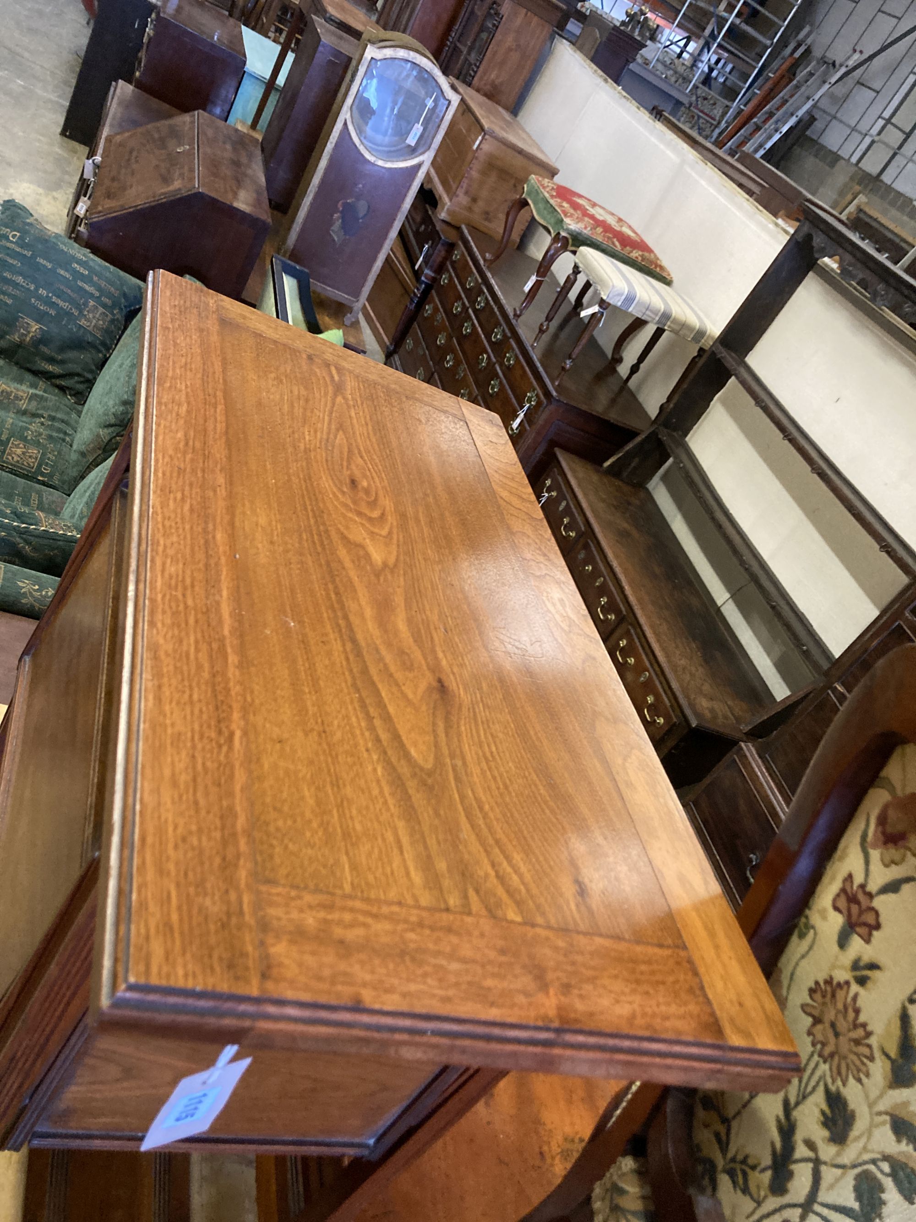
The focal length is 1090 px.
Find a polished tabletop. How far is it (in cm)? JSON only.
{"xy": [389, 743], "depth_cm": 89.7}
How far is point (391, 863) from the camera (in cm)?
84.1
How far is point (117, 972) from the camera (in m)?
0.74
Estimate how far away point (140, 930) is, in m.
0.76
